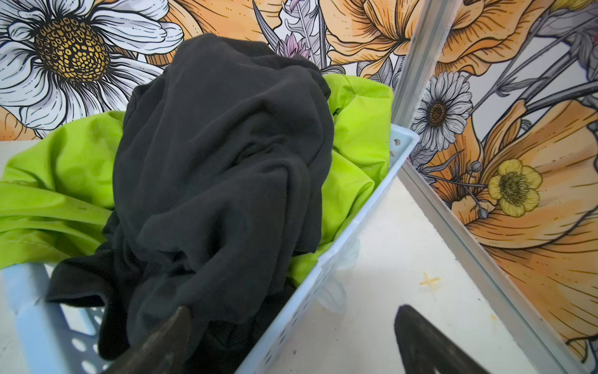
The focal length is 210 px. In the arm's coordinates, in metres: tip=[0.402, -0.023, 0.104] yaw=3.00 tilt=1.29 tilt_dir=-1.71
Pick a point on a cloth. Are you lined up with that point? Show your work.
Cloth: pixel (57, 200)
Where the gripper would land, going straight down: (289, 367)
Offset right in the image ≈ -0.166 m
Offset up in the image ≈ 0.073 m
Image right, in the arm's axes = (cos(yaw), sin(yaw)) = (cos(3.00), sin(3.00)) = (-0.990, 0.141)
Image up, in the arm's axes = (-sin(yaw), cos(yaw)) = (-0.141, -0.990)
Move = offset right × image right + offset up × image up = -0.166 × (-0.990, 0.141) + 0.073 × (-0.141, -0.990) = (0.154, -0.096) m
Goal = tip + move = (0.402, -0.023) + (0.154, -0.096) = (0.556, -0.119) m
Length of the move = √(0.154² + (-0.096)²) = 0.181 m
Lined up (within 0.02 m)? 0.181 ≥ 0.02, so no
